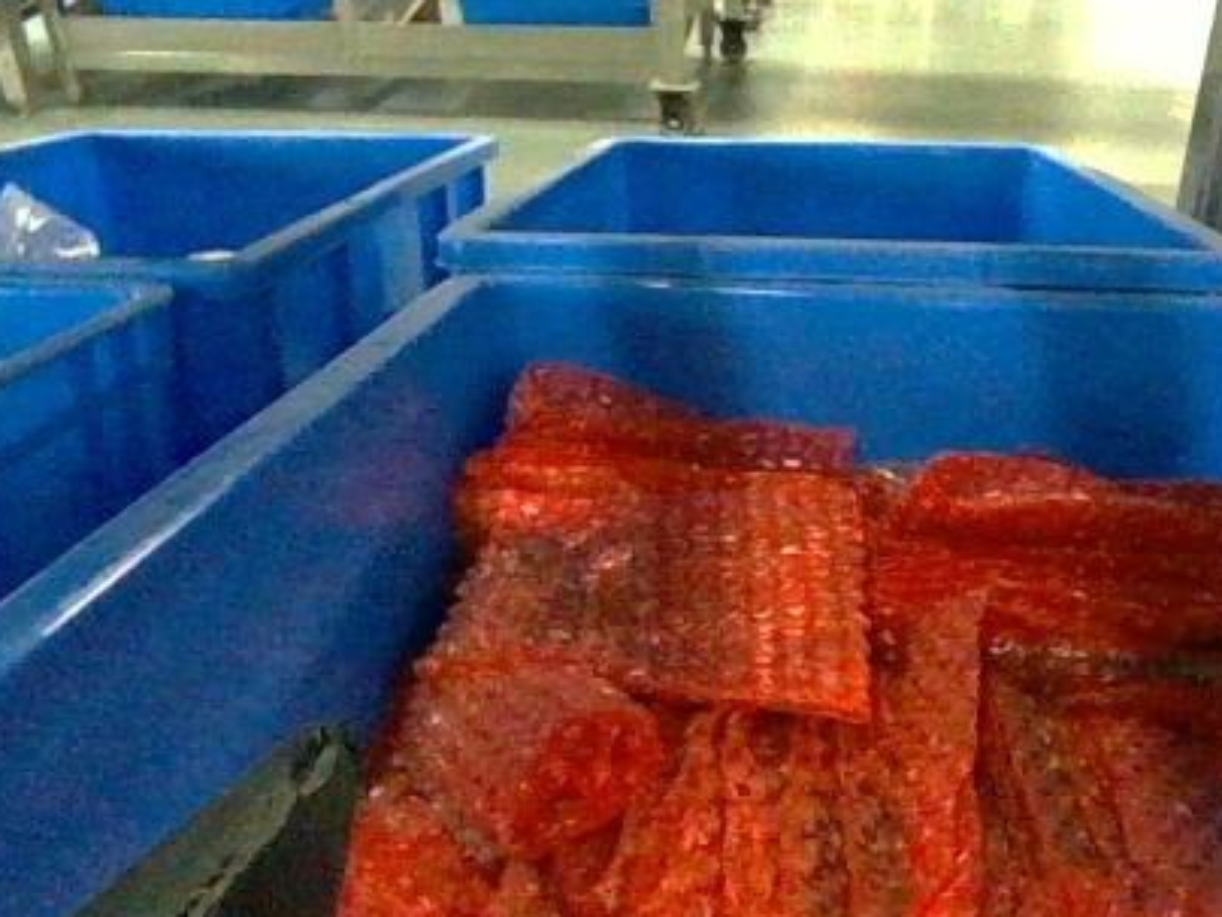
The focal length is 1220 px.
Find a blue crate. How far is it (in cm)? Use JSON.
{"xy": [642, 207], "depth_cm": 93.9}
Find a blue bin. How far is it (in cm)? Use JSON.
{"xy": [288, 243], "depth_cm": 58.2}
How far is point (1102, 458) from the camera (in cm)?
51.9
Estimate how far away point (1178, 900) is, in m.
0.271
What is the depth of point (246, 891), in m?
0.079
